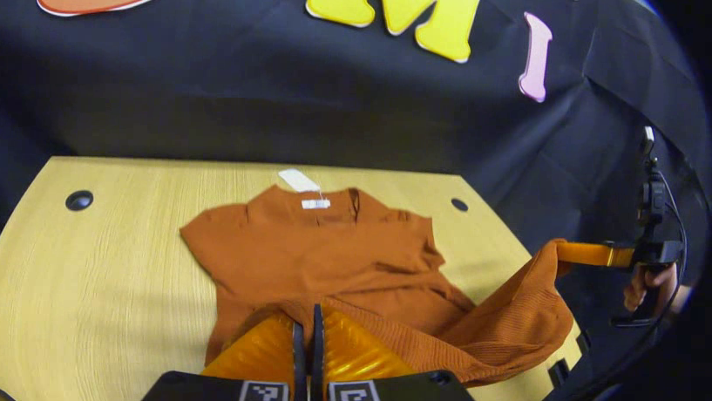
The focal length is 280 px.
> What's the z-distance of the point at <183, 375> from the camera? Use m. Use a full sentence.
From the viewpoint of this photo, the point at <183, 375> is 0.059 metres away.
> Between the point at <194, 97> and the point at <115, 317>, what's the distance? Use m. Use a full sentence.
The segment joining the point at <194, 97> and the point at <115, 317> has a length of 0.401 metres.
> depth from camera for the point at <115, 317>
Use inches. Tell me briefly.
The depth of the point at <115, 317> is 8.5 inches.
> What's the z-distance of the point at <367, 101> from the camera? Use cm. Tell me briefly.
The point at <367, 101> sits 51.5 centimetres from the camera.
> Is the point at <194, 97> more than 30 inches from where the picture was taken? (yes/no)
No.
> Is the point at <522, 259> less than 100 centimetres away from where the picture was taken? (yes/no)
Yes.
